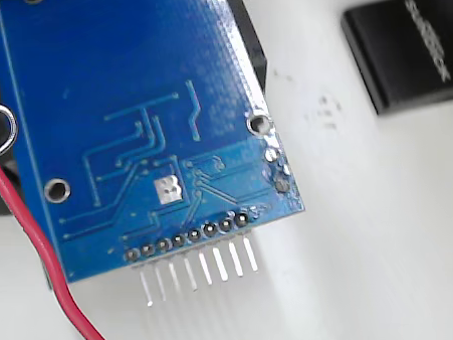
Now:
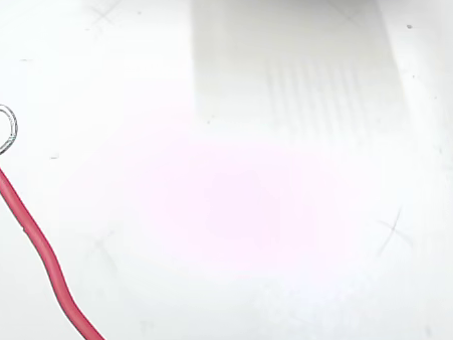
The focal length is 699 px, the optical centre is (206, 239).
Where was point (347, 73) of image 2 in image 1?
[195, 289]
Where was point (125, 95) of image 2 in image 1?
out of view
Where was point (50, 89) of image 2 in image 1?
out of view
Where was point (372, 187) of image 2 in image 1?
out of view
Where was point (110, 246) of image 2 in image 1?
out of view
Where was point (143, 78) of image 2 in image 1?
out of view
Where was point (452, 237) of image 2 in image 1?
out of view
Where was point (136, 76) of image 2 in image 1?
out of view
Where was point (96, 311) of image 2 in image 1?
out of view
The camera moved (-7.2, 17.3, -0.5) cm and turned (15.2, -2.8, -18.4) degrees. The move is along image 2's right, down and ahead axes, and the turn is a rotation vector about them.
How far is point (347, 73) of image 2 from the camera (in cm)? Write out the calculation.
In image 1: (195, 289)
Lens distortion: too large to triangulate
Depth ~ 29.5 cm
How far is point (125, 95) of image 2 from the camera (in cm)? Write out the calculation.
In image 1: out of view, so can't triangulate
Depth ~ 28.9 cm
